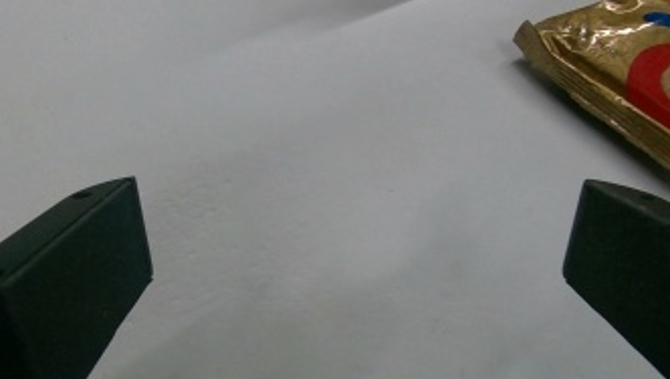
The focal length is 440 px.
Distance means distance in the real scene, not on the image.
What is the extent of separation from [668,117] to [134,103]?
202 mm

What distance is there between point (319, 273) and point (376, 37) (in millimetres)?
121

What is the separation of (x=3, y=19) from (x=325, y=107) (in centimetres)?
14.6

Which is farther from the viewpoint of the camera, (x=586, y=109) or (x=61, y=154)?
(x=586, y=109)

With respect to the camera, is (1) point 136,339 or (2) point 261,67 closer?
(1) point 136,339

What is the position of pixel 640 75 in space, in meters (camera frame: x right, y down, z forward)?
(0.119, -0.044, 0.173)

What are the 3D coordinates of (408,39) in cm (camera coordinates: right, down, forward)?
(3.4, -7.0, 20.7)

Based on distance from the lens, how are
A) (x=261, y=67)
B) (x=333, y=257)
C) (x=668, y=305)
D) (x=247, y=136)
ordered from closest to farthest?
(x=668, y=305) < (x=333, y=257) < (x=247, y=136) < (x=261, y=67)

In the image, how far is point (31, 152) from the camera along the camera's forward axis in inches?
5.91

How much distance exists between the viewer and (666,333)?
0.232 feet

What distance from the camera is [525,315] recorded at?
135 millimetres

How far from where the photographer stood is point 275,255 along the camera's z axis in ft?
0.450

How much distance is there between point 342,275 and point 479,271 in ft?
0.148

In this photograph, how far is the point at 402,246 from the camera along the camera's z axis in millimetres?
144

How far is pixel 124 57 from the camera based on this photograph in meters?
0.181

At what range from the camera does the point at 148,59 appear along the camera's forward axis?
0.182m

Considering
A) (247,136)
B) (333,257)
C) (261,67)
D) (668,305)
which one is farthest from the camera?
(261,67)

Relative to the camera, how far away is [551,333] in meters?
0.133

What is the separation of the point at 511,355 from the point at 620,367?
33 millimetres

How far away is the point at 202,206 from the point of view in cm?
14.5

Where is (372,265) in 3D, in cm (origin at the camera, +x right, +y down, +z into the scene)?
(1.2, 2.4, 13.9)

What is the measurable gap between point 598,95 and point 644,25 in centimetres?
3.5

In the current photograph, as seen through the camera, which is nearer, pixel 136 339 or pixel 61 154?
pixel 136 339
